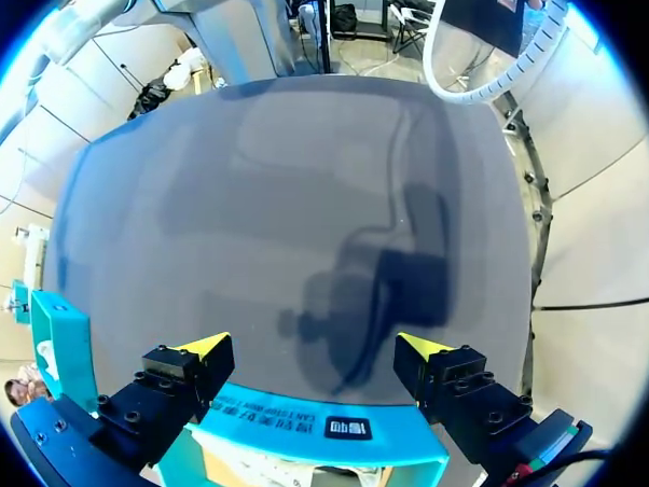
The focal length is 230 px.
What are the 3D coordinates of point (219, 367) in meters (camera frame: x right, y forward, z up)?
(-0.049, 0.088, -0.059)

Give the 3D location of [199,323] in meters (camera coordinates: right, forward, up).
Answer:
(-0.204, 0.318, -0.131)

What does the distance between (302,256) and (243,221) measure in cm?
11.6

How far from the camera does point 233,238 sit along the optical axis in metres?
0.35

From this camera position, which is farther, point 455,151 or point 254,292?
point 455,151

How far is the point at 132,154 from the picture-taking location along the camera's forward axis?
0.43 m

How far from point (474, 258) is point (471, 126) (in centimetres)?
29.4

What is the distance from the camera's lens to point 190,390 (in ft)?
0.19

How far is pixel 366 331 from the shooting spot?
301 mm

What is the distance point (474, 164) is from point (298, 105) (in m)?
0.37

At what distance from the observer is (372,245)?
1.080 feet

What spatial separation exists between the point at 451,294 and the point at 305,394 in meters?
0.27

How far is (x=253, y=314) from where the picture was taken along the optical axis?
0.32 meters

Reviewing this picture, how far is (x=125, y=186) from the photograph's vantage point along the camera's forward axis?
0.41m

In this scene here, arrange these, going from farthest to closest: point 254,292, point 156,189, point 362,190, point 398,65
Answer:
point 398,65, point 156,189, point 362,190, point 254,292

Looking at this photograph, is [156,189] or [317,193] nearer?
[317,193]

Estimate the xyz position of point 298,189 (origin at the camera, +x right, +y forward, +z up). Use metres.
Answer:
(-0.042, 0.358, 0.088)

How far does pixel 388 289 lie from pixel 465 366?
0.25 m

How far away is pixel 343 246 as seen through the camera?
0.33m

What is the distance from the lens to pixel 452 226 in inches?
12.86

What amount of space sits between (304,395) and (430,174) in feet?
1.35

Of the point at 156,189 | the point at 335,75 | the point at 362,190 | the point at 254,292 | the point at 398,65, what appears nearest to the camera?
the point at 254,292

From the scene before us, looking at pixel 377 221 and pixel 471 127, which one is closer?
pixel 377 221
